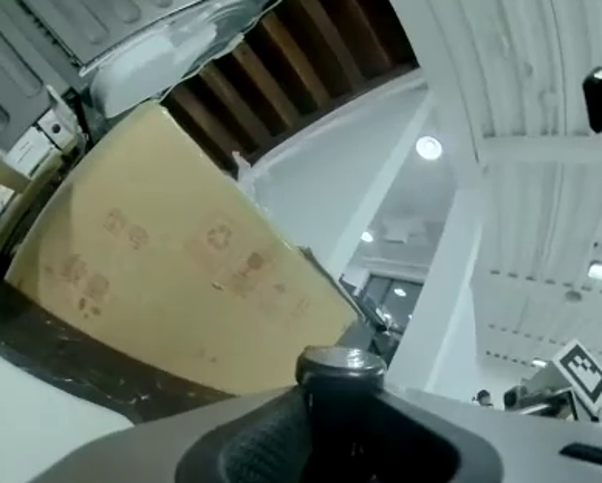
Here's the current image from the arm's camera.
[request] Ranking the dark soap dispenser @ <342, 451> and the spot at pixel <268, 126> by distance from the camera, which comes out farther?
[reply] spot at pixel <268, 126>
[request] Distance to the spot at pixel <336, 167> exceeds distance to the spot at pixel <364, 226> by how much? [mm] No need to be exact.
[reply] 339
[request] From this vantage point, how far off is the spot at pixel <367, 214>? [mm] No need to be exact.
[reply] 889
[request] How far does the spot at pixel <273, 366> lie from the point of view of this shot? [mm] No need to be exact.
[reply] 384
[request] distance from camera to the spot at pixel <141, 208>? [mm] No need to be exact.
[reply] 255
[request] How far from the camera would you say the spot at pixel <345, 167> is? [mm] No need to be exact.
[reply] 1149
